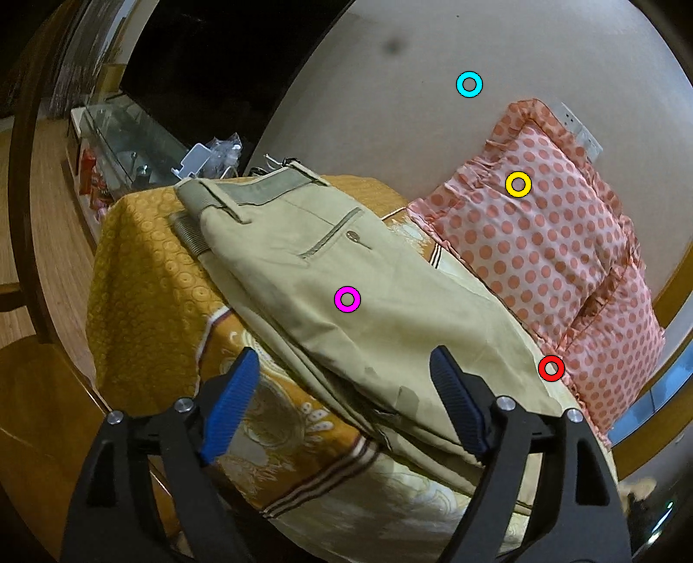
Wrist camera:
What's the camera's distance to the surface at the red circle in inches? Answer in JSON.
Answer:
{"value_in": 16.5}
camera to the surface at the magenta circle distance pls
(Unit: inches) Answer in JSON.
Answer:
{"value_in": 5.7}
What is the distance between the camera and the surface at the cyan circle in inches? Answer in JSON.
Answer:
{"value_in": 18.6}
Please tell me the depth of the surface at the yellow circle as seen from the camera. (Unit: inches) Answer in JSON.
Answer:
{"value_in": 17.6}
